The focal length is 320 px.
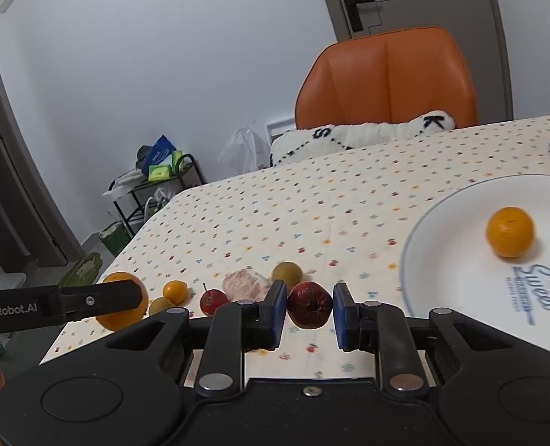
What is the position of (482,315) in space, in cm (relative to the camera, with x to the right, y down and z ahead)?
(13.2, 6.2, 17.4)

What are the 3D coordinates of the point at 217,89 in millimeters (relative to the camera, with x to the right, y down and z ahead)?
(-337, -738, 1695)

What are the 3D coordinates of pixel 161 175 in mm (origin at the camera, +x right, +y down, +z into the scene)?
(-665, -270, 1802)

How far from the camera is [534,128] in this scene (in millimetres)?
345

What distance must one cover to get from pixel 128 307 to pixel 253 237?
20.5 cm

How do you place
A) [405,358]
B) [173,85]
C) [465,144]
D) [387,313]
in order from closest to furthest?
[405,358] < [387,313] < [465,144] < [173,85]

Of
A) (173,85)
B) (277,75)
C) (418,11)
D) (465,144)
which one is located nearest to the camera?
(465,144)

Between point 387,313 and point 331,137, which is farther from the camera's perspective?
point 331,137

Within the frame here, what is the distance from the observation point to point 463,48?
125.9cm

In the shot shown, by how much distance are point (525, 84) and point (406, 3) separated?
2.325 ft

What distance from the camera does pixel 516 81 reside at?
1192 millimetres

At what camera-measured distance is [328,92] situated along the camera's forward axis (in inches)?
31.08

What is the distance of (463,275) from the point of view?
0.672 ft

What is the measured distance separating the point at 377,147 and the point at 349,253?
0.25m

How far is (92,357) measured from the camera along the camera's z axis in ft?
0.20

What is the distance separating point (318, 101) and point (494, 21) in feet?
4.09

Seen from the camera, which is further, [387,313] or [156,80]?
[156,80]

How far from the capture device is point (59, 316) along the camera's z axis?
12.7cm

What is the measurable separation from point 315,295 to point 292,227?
0.23m

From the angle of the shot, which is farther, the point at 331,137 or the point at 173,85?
the point at 173,85

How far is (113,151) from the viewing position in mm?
2067

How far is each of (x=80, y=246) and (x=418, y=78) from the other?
2.78 metres

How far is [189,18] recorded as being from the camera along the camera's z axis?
148.7 cm
